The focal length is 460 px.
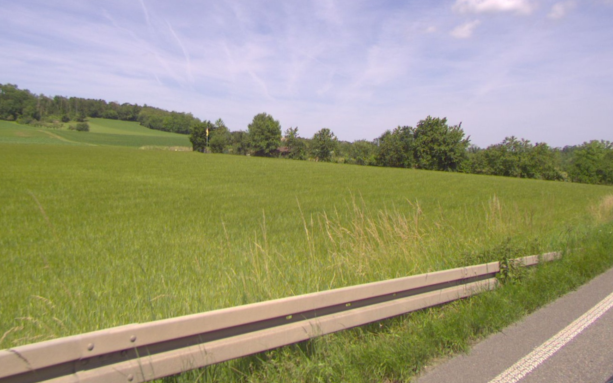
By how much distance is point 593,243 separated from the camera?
7887 millimetres

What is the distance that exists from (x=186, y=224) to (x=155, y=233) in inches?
66.6

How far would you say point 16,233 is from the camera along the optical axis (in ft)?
40.5

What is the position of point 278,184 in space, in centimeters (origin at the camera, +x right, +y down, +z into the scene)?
(-188, -43, 3067)

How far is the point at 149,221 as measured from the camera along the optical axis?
1512 centimetres

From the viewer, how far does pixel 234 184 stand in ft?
98.8

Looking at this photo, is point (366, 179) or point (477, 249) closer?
point (477, 249)

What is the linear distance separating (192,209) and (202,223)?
271cm

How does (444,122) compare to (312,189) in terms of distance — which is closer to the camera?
(312,189)

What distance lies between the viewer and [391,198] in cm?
2680

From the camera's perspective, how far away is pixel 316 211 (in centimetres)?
1988

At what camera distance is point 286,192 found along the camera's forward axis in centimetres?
2674

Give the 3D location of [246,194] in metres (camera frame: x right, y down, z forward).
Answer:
(-3.30, 0.19, 24.92)

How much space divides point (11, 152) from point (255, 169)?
3119 centimetres

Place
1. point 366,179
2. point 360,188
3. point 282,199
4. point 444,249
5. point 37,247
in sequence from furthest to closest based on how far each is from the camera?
point 366,179 → point 360,188 → point 282,199 → point 444,249 → point 37,247

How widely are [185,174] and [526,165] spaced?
6126cm

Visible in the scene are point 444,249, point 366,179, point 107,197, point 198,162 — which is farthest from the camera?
point 198,162

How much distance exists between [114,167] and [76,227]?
998 inches

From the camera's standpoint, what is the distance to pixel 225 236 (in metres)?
13.8

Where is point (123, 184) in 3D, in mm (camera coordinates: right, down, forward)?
(-10681, -334, 25773)

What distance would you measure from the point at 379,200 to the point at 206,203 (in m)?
9.81

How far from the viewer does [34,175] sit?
28060 millimetres

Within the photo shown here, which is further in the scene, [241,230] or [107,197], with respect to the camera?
[107,197]
